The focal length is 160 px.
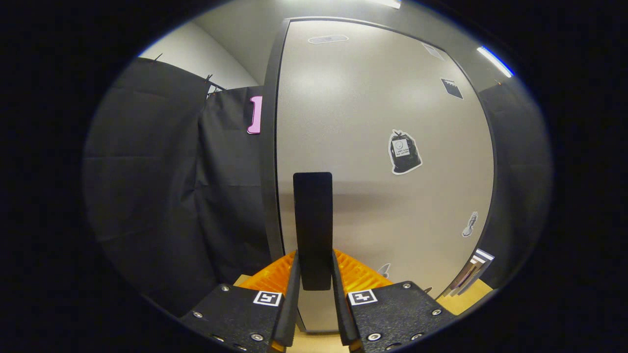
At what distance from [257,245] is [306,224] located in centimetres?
88.3

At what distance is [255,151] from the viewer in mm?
899

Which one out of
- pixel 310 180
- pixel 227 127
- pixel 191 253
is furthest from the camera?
pixel 227 127

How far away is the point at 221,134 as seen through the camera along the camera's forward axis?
0.87m

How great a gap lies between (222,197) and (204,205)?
14.1 centimetres

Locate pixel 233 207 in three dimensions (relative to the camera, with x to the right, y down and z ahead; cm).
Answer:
(-48.4, 16.2, 82.3)

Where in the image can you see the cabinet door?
(382, 113)

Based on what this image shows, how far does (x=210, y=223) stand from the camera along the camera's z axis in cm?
78.0

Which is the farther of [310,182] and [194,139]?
[194,139]

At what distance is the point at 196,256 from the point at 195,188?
484 mm

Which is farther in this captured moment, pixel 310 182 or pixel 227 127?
pixel 227 127

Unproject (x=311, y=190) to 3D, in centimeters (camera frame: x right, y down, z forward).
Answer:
(-0.5, 0.6, 11.9)

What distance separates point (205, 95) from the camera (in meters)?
0.80

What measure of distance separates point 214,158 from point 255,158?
265mm

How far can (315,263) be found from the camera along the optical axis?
12.4cm

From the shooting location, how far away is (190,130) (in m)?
0.73

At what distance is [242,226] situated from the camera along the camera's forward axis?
82.8 centimetres

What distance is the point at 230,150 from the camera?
0.87 meters
